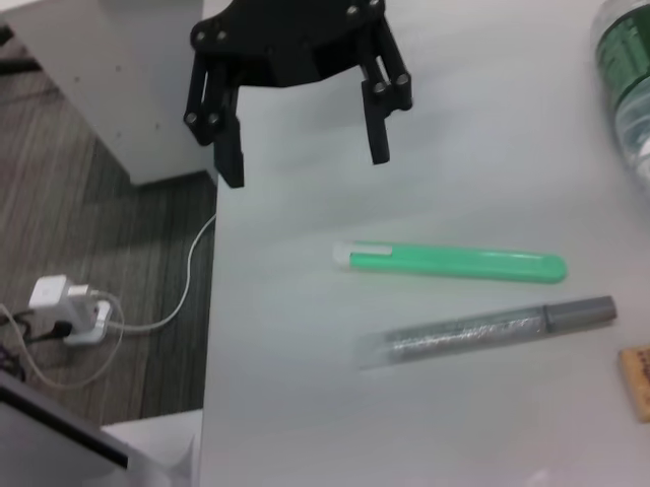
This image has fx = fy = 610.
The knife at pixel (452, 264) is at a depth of 340 mm.
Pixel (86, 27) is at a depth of 1238 mm.
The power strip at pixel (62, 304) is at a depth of 1276 mm.
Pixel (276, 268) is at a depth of 378 mm.
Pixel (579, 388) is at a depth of 292 mm.
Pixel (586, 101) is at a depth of 391 mm.
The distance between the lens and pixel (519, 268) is 329 mm.
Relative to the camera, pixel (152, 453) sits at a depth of 892 mm.
